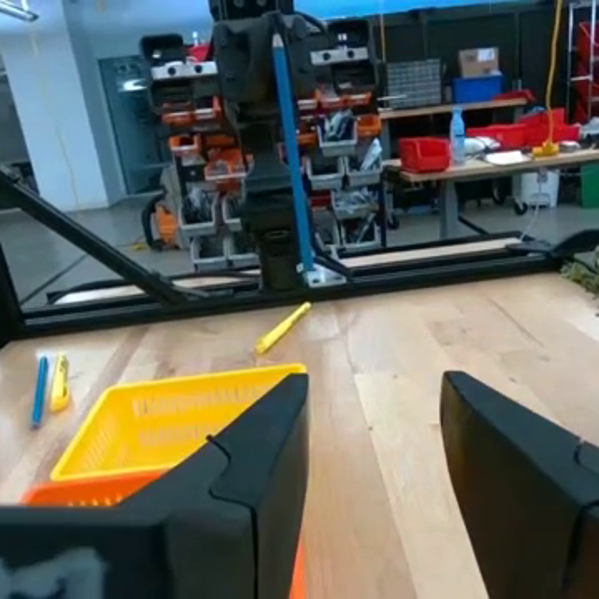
Operator: How far in front of the end effector tip, along its axis, is the blue stick at (288,102)?
a. 184 mm
b. 361 mm
c. 707 mm
Robot: b. 361 mm
Operator: What's the lateral misalignment of the blue stick at (288,102) relative to the jaws?
a. right: 38 mm
b. left: 38 mm
Robot: b. left: 38 mm
Operator: Looking at the wrist feed, should the fingers be moved up or down to point at the blue stick at (288,102)?
a. up
b. down
Robot: a. up
